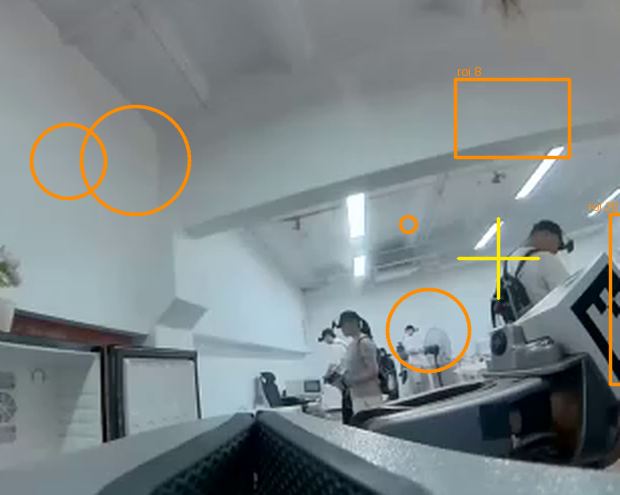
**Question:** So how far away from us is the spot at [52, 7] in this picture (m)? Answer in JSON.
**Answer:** {"answer_m": 1.14}

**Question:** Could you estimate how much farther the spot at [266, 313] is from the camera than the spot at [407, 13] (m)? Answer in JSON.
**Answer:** {"answer_m": 1.79}

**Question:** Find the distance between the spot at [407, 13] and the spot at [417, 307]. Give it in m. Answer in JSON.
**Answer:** {"answer_m": 4.21}

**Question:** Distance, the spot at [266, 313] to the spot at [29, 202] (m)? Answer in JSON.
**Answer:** {"answer_m": 3.05}

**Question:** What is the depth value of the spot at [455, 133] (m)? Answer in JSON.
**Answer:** {"answer_m": 1.83}

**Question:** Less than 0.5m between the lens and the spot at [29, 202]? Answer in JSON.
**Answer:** {"answer": false}

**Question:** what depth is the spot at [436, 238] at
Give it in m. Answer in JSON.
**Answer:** {"answer_m": 5.19}

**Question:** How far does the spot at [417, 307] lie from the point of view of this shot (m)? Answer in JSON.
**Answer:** {"answer_m": 5.02}

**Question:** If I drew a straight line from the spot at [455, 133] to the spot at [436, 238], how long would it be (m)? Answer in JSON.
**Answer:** {"answer_m": 3.62}

